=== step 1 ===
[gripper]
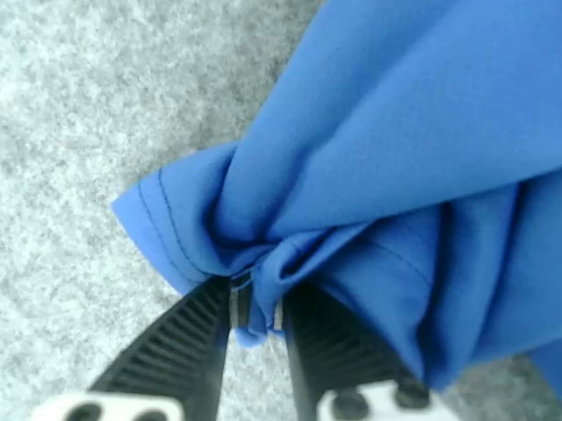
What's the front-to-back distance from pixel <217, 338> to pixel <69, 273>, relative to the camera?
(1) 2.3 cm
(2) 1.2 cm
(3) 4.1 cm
(3)

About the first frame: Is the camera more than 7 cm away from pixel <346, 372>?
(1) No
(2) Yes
(2)

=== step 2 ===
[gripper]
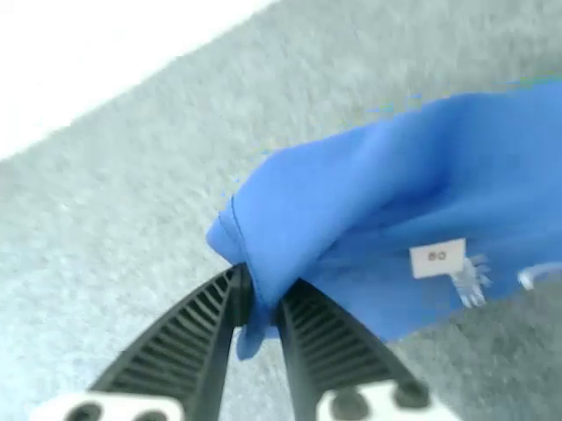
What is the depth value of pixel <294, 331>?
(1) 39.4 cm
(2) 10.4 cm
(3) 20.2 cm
(2)

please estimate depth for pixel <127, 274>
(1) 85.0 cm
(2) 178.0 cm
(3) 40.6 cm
(3)

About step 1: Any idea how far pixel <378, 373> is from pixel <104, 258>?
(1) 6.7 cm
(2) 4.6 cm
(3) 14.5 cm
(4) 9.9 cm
(4)

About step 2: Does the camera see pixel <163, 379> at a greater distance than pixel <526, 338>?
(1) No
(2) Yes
(1)

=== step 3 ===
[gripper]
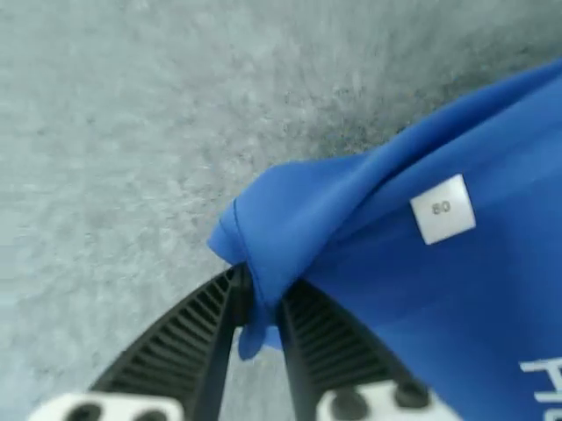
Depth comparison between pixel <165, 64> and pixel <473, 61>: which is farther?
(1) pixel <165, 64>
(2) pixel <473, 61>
(1)

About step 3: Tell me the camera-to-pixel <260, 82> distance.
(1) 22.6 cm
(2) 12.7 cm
(1)

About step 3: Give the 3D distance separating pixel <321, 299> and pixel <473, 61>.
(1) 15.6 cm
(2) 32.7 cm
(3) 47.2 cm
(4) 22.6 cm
(1)

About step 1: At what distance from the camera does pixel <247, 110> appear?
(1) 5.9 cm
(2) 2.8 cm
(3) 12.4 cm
(3)

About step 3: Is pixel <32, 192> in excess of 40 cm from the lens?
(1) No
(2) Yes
(1)

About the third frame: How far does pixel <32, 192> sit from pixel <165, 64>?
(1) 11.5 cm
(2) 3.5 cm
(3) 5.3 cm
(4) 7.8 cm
(1)

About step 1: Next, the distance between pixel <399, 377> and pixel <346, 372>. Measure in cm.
1.1 cm

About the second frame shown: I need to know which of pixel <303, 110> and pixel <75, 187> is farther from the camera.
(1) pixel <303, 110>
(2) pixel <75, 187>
(2)

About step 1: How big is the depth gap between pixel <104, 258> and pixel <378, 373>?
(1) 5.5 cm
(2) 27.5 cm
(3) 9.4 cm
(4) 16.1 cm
(1)

